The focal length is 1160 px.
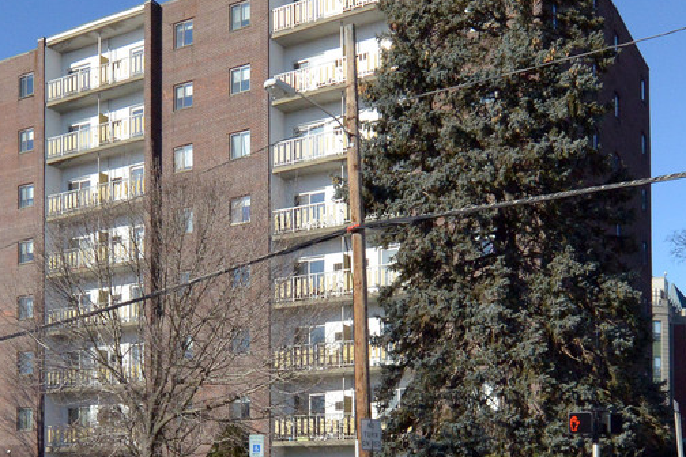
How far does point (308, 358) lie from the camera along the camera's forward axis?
3640cm

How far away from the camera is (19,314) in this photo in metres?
39.2

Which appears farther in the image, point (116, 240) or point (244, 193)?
point (244, 193)

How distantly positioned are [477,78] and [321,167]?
1366cm

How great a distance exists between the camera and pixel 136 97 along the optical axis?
156 ft

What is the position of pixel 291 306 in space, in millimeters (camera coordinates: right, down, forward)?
(-1609, 2447, 36143)

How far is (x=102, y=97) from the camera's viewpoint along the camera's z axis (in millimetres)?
48547

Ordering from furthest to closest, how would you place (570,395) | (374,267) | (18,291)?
(18,291)
(374,267)
(570,395)

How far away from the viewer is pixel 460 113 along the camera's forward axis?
2839cm

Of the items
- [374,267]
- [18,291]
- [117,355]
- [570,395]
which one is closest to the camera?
[570,395]

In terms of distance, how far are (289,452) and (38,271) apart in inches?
429

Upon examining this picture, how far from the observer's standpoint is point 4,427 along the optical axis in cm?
4767

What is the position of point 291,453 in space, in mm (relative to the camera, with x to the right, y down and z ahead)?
(-1831, 8015, 41154)

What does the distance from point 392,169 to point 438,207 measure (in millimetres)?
2125

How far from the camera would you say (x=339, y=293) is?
37909 mm

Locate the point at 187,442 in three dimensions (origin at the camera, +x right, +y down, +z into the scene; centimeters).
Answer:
(-511, 702, 3769)

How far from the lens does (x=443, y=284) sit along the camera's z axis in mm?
28430

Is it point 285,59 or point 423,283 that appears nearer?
point 423,283

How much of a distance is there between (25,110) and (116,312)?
19.9 metres

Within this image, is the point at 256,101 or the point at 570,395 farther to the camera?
the point at 256,101

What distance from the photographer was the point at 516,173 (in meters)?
27.2

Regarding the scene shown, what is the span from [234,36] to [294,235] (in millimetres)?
8861

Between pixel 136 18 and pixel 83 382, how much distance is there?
18276 mm
